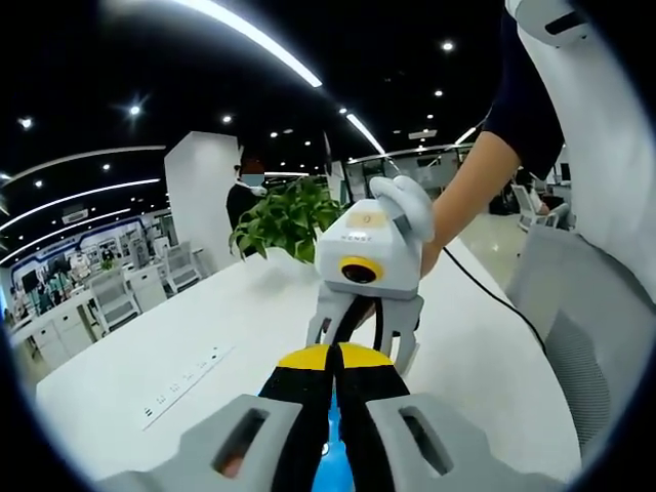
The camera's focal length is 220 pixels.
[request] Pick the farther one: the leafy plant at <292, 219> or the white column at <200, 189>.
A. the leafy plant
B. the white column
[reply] B.
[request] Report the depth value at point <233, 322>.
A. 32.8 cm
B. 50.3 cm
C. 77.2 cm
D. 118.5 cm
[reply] B.
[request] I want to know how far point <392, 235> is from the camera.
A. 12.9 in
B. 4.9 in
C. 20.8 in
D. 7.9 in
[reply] B.
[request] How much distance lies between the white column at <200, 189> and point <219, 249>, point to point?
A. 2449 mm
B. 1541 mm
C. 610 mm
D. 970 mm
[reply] D.
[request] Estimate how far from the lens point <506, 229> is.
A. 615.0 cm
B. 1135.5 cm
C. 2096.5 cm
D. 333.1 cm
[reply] D.
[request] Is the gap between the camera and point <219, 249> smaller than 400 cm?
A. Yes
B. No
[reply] A.
